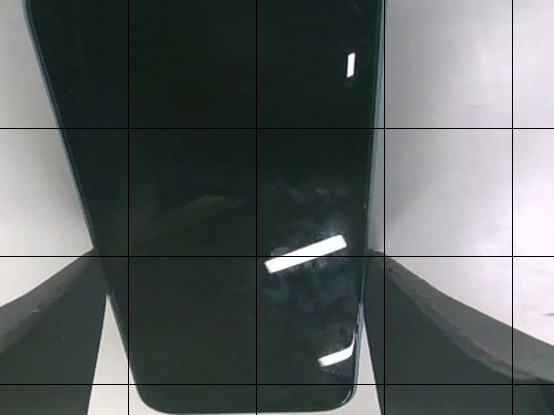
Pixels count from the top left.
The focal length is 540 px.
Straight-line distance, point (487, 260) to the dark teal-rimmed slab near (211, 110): 9.0 cm.
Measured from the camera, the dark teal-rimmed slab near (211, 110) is 12.0 cm away.
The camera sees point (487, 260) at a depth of 15.5 cm.
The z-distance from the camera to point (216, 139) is 12.4 cm.
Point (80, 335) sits 11.7 cm from the camera.
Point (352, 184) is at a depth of 13.2 cm.
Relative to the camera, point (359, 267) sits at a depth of 14.7 cm.
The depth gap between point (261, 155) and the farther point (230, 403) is 5.2 cm.
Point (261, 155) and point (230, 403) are 9.4 cm apart.
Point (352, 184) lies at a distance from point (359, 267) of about 2.6 cm.
